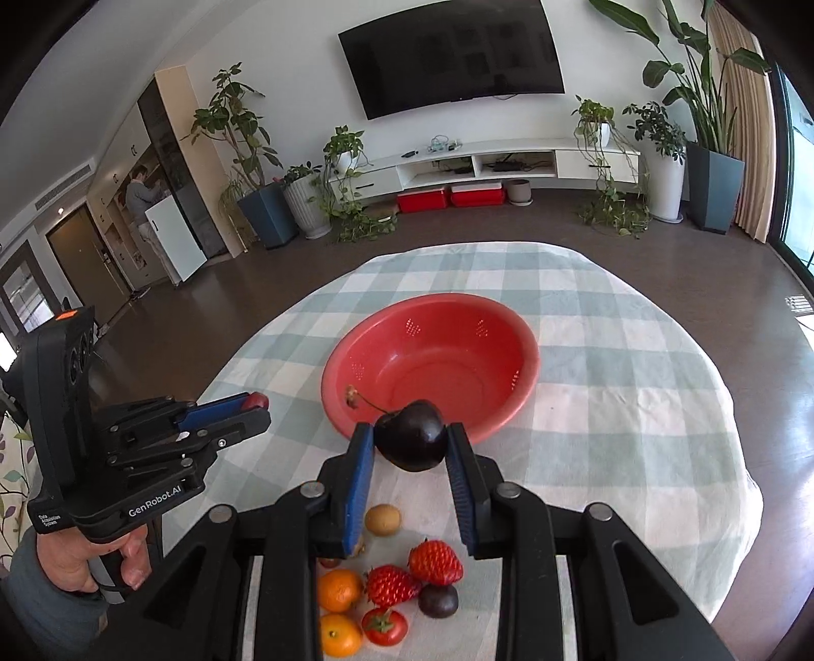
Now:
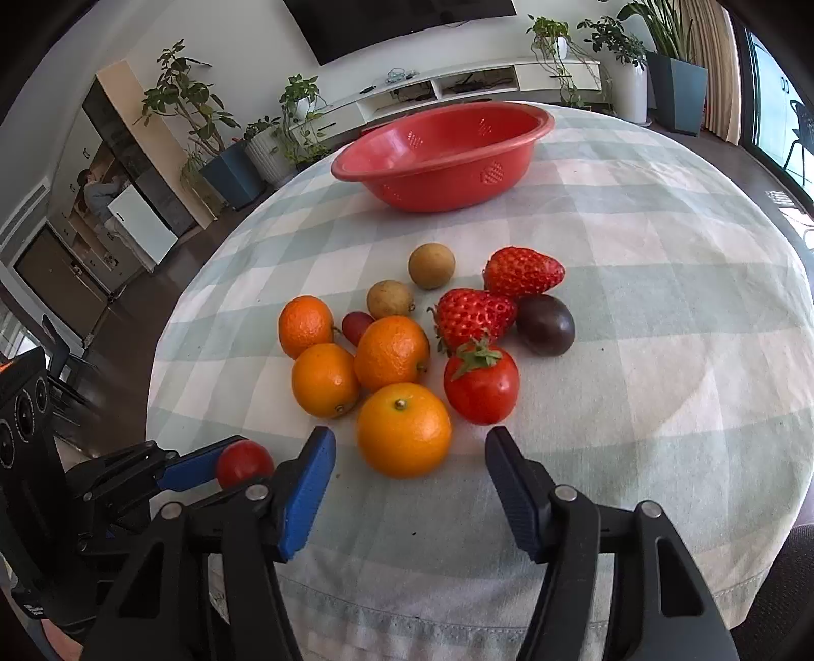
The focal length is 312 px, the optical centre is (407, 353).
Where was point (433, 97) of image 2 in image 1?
[471, 172]
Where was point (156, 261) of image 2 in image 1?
[183, 277]
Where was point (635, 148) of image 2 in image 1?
[634, 359]
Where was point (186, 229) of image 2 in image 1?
[216, 252]
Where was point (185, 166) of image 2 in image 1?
[225, 191]
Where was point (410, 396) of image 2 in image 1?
[339, 631]
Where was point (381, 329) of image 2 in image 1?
[331, 584]
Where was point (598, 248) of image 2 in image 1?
hidden
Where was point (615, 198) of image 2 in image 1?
[573, 460]
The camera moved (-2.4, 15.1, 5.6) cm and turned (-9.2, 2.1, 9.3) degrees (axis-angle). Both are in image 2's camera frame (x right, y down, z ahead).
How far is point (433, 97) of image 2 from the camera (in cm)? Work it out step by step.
Match in image 1: (471, 172)
Lens distortion: too large to triangulate
Depth by eye ≈ 147.7 cm
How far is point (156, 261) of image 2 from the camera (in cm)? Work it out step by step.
Match in image 1: (183, 277)
Lens distortion: too large to triangulate
Depth by eye ≈ 234.5 cm
